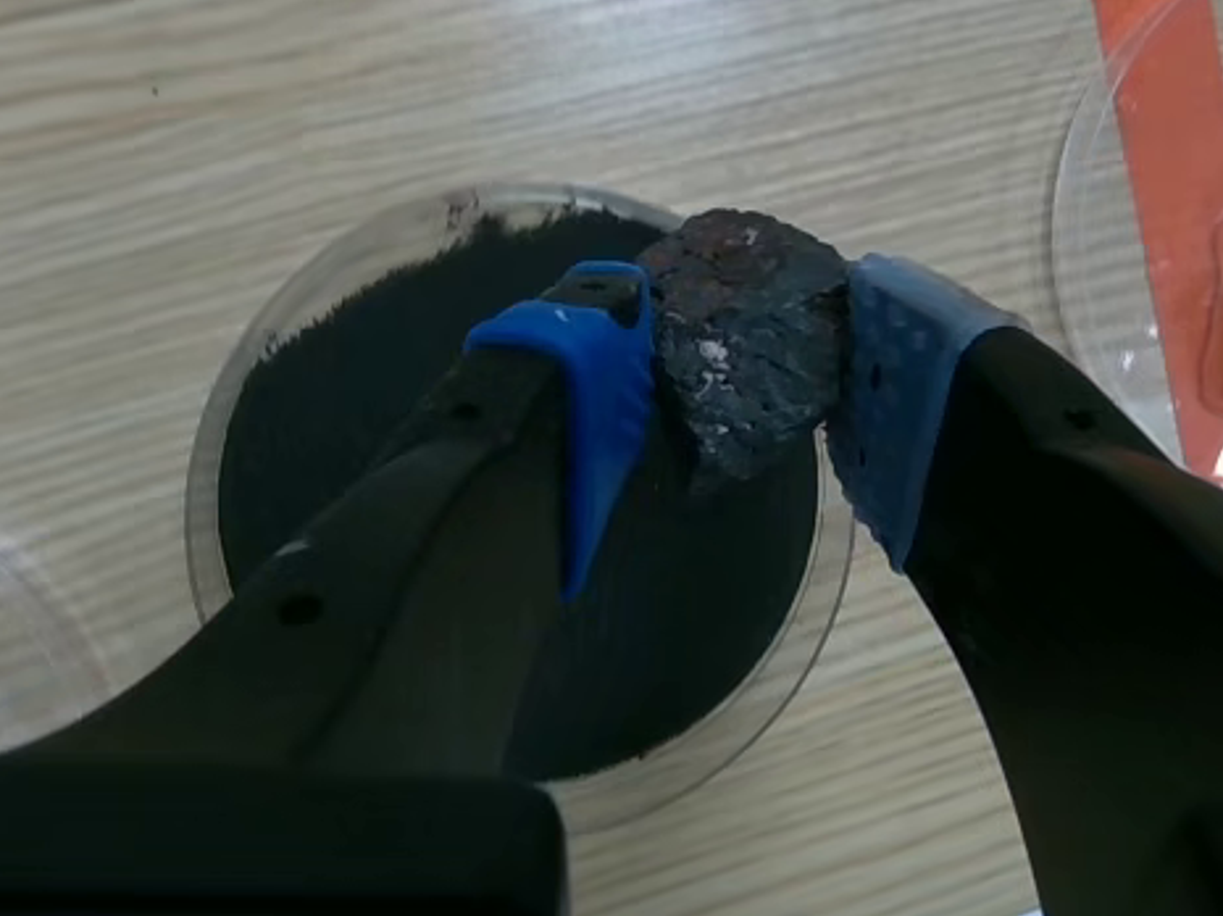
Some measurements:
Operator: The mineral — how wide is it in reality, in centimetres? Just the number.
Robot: 2.6
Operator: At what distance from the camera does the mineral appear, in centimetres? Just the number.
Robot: 13.3
